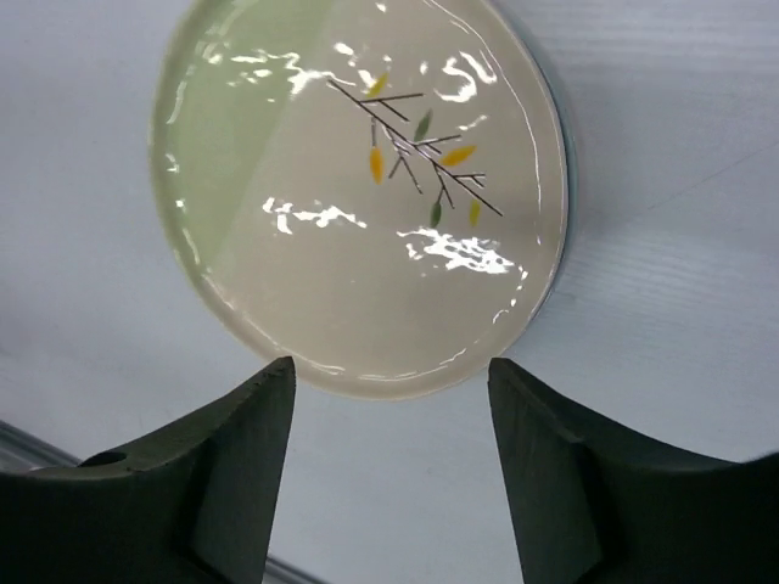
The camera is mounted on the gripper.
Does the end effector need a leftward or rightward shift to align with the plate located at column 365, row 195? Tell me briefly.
Left, judging by the image.
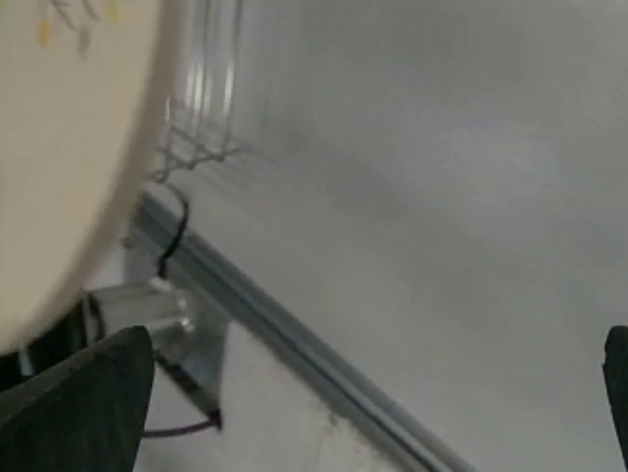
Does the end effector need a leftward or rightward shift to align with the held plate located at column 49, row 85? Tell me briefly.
Left, judging by the image.
